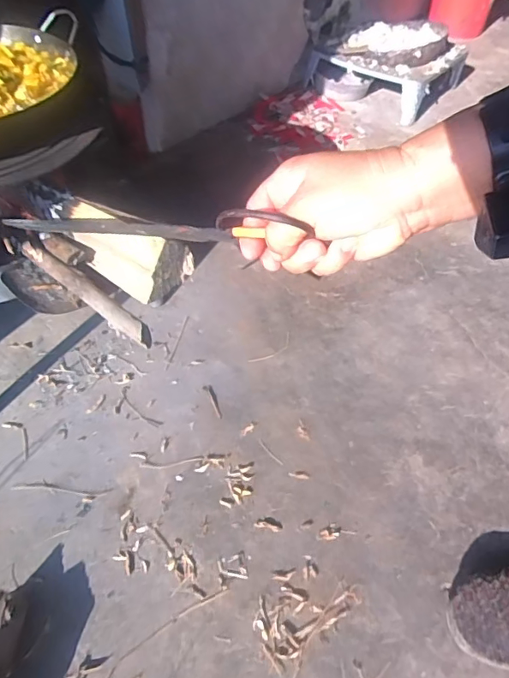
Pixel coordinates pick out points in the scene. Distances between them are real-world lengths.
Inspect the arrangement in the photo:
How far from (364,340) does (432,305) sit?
0.201 m

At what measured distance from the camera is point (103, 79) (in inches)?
51.99

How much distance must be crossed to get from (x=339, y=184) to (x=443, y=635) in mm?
677

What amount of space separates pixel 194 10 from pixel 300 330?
3.272ft

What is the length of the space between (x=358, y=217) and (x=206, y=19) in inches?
56.40

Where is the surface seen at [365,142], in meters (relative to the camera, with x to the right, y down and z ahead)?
(0.391, -0.693, 1.700)

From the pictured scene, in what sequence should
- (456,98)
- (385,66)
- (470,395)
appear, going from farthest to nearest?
(456,98)
(385,66)
(470,395)

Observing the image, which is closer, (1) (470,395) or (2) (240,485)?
(2) (240,485)

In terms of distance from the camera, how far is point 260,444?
2.836ft

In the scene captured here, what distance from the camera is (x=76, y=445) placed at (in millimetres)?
852

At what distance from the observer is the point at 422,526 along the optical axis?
779mm

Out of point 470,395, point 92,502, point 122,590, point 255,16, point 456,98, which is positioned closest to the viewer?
point 122,590

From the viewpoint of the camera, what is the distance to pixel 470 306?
110.9cm

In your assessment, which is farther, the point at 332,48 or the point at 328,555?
the point at 332,48

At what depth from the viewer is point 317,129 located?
1706 millimetres

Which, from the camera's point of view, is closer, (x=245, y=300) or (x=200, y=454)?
(x=200, y=454)

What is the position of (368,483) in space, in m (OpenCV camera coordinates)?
(0.195, 0.247, 0.824)

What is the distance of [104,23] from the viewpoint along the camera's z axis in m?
1.262

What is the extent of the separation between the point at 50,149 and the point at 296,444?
23.74 inches

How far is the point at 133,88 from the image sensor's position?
4.527ft

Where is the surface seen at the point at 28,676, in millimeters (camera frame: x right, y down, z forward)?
(-294, 441, 628)

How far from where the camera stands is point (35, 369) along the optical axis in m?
0.962

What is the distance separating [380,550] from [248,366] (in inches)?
16.07
